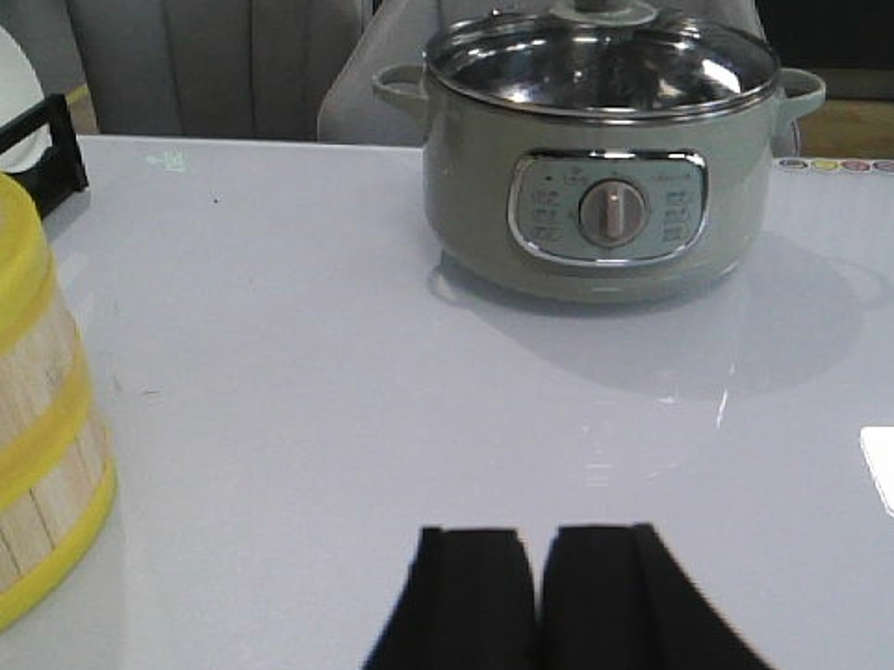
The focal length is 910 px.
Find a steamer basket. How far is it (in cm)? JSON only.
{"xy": [25, 442], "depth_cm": 38.1}
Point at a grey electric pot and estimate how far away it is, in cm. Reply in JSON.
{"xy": [598, 128], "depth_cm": 52.9}
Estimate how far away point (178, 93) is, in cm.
147.6
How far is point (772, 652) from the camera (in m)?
0.384
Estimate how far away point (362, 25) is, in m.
1.290
